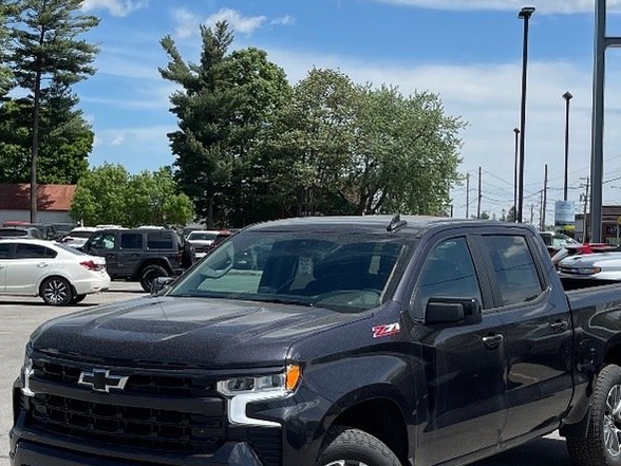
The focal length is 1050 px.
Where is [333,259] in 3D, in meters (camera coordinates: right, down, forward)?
(0.13, 0.16, 6.20)

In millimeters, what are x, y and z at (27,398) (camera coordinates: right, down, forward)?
(-1498, 879, 5547)

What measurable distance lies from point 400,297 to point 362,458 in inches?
39.1

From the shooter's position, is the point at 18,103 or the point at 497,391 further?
the point at 18,103

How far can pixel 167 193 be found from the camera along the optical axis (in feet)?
239

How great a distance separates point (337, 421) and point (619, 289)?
12.0 feet

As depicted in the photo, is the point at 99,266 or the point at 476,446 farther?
the point at 99,266

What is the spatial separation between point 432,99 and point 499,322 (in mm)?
61974

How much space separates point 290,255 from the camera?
6390 mm

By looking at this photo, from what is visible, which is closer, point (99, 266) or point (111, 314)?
point (111, 314)

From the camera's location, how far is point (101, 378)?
5085 mm

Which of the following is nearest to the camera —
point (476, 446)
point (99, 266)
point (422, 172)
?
point (476, 446)

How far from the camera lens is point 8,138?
225ft

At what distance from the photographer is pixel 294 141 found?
6611cm

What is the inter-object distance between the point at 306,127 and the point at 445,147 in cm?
882

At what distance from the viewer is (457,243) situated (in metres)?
6.56

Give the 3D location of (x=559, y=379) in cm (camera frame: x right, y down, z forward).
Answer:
(165, 98, 708)

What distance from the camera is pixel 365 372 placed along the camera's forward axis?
5.29 m

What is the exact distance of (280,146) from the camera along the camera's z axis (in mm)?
66397

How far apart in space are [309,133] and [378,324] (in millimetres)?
61489

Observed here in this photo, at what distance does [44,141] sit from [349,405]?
65.9 meters

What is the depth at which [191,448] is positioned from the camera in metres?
4.87

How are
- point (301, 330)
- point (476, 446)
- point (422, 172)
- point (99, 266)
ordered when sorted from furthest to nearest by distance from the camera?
point (422, 172), point (99, 266), point (476, 446), point (301, 330)
